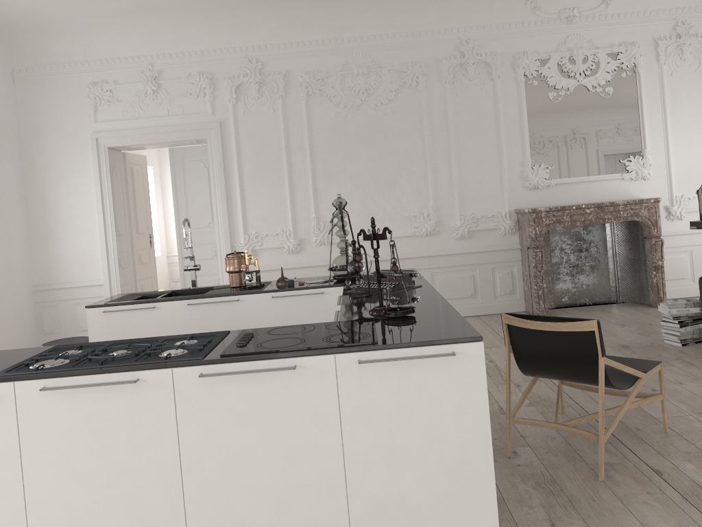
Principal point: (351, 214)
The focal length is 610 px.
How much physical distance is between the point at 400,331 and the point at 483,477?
2.11 ft

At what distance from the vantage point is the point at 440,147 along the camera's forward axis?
7291 mm

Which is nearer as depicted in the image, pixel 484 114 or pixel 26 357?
pixel 26 357

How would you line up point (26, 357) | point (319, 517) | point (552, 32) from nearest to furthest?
point (319, 517) < point (26, 357) < point (552, 32)

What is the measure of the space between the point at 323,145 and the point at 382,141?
71 cm

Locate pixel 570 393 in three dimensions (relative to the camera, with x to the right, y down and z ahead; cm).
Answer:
(153, 125, 424)

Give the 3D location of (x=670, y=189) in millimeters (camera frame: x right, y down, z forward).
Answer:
(3827, -311, 7267)

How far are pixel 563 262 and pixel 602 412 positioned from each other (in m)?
4.65

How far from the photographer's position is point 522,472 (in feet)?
10.2

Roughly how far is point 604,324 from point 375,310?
4112 mm

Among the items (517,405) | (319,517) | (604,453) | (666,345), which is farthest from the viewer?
(666,345)

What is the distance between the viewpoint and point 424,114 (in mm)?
7258

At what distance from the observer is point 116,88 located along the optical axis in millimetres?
7296

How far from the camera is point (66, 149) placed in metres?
7.32

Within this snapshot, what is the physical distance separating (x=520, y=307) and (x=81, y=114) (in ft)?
18.9

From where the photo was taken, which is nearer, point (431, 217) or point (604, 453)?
point (604, 453)

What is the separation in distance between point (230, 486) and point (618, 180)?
631 cm

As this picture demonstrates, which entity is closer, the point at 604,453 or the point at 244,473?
the point at 244,473

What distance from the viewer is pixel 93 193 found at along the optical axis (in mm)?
7324

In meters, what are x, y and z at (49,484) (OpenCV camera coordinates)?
(-1.17, 1.05, 2.35)

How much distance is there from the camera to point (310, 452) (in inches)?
92.3

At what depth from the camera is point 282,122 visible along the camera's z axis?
727 centimetres

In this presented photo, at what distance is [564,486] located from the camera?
9.56ft
